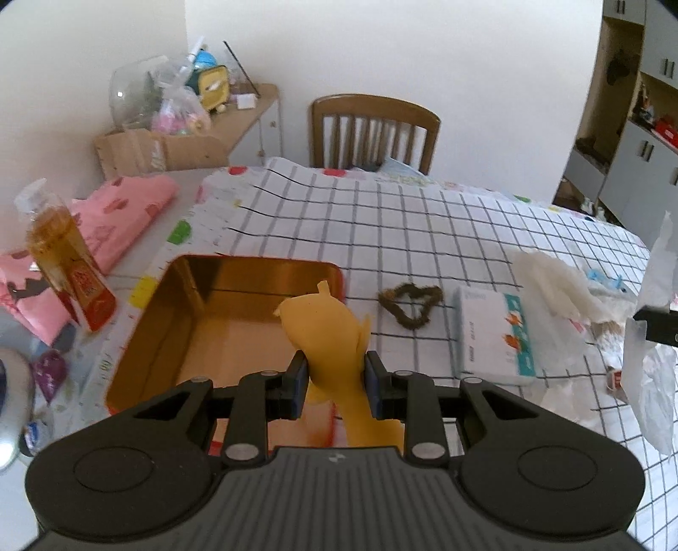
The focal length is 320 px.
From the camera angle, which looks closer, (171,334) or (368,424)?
(368,424)

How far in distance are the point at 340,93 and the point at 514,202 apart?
0.807 meters

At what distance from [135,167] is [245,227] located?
0.388m

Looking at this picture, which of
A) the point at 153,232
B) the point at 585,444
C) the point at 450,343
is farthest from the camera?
the point at 153,232

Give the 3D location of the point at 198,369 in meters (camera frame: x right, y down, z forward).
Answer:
(-0.140, 0.088, 0.292)

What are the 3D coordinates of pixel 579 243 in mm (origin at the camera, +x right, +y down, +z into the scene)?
(472, -76, 478)

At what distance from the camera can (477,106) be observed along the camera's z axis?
1.020 metres

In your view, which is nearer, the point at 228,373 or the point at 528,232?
the point at 228,373

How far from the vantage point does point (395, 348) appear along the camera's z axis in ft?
1.045

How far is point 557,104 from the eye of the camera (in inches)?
36.78

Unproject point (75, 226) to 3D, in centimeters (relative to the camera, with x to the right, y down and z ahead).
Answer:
(-28.3, -6.0, 25.4)

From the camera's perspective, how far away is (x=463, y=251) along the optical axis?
435 millimetres

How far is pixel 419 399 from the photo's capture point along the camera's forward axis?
83 millimetres

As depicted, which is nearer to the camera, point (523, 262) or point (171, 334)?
point (171, 334)

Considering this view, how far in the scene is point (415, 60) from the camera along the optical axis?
3.023 ft

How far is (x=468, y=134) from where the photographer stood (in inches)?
43.57

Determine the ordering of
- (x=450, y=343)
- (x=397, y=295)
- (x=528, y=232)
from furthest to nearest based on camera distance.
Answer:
(x=528, y=232)
(x=397, y=295)
(x=450, y=343)

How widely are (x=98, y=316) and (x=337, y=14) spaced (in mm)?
1132

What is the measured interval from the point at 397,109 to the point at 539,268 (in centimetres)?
85.6

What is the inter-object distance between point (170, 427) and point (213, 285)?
11.63 inches

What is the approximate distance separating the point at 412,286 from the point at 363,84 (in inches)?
38.28

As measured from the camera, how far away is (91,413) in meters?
0.233

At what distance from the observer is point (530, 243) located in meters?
0.461
